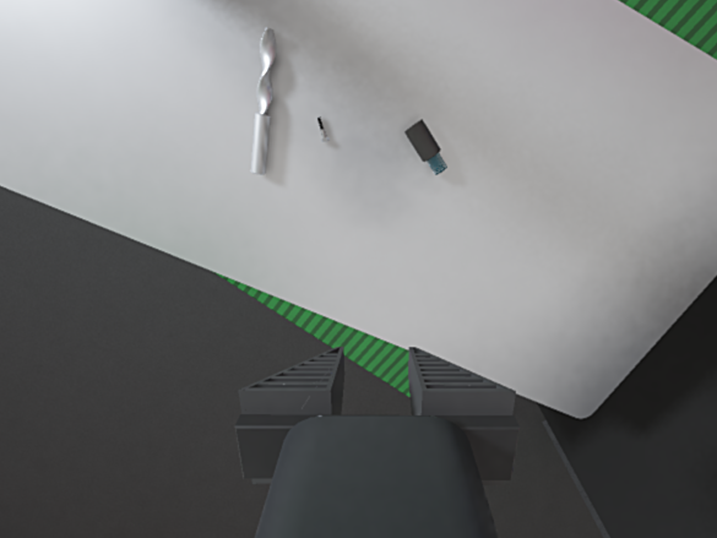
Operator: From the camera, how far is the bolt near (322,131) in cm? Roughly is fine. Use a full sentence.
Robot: From where the picture was taken, the bolt near (322,131) is about 32 cm away.
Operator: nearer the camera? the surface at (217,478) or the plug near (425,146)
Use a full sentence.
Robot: Comparing the surface at (217,478) and the plug near (425,146), the smaller distance from the camera belongs to the plug near (425,146).
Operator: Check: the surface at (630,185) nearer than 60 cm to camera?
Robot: yes
